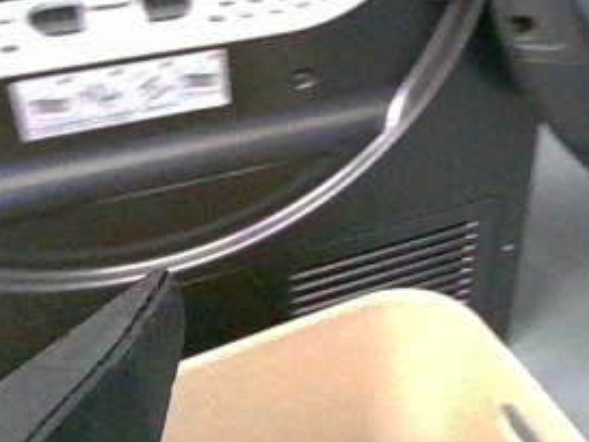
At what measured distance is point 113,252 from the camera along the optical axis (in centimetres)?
55.0

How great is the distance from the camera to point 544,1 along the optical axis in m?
0.46

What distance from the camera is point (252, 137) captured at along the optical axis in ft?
1.77

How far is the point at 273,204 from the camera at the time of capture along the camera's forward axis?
0.57 meters

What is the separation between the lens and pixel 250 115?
0.54m

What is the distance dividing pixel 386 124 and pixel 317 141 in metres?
0.05

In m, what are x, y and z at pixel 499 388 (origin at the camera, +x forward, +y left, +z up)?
(0.474, -0.113, -0.093)

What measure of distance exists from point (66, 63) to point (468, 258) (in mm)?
314

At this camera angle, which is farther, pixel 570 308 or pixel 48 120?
pixel 570 308

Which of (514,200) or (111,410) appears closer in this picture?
(111,410)

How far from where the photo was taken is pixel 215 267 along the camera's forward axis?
0.57 m

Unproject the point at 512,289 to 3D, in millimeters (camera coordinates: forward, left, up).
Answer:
(674, -172, -54)

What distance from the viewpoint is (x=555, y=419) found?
42.8 cm

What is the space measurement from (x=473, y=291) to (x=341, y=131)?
0.19 metres

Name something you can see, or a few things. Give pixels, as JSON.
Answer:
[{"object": "hamper", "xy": [386, 378]}]

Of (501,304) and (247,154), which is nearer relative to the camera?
(247,154)

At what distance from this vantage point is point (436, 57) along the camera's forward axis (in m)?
0.55

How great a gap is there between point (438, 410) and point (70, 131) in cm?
27.2
